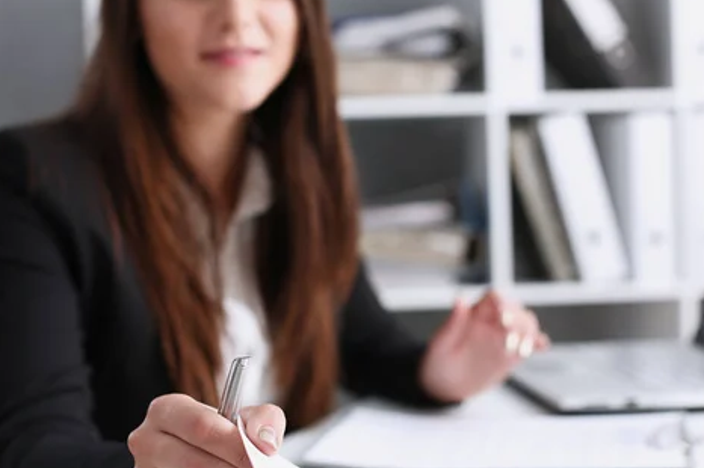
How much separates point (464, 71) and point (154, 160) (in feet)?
2.50

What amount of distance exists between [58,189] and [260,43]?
0.32 meters

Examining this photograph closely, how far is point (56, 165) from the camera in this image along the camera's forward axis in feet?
3.99

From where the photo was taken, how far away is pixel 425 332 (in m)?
2.11

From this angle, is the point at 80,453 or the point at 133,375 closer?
the point at 80,453

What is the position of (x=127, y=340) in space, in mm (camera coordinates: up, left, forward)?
(-123, 259, 1236)

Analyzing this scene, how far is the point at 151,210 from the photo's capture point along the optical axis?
49.9 inches

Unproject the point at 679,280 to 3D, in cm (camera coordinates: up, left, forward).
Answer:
(-8, -55, 178)

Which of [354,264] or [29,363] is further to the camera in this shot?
[354,264]

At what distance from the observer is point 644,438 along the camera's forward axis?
1016 millimetres

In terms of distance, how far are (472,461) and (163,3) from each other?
2.36ft

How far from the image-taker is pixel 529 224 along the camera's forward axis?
183 centimetres

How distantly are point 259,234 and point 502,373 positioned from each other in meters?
0.39

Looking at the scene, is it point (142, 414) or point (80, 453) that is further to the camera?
point (142, 414)

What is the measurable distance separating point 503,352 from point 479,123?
25.8 inches

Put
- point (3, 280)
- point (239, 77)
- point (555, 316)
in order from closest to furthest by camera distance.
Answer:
point (3, 280), point (239, 77), point (555, 316)

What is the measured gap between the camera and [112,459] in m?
0.84

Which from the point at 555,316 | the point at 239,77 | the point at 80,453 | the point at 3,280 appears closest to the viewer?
the point at 80,453

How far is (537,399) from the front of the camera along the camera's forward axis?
1292mm

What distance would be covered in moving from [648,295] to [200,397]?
0.84m

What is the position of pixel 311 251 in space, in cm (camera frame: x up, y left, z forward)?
(-2, 5, 142)

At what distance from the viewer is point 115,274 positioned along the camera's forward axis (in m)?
1.21

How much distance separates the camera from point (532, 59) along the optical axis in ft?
5.79
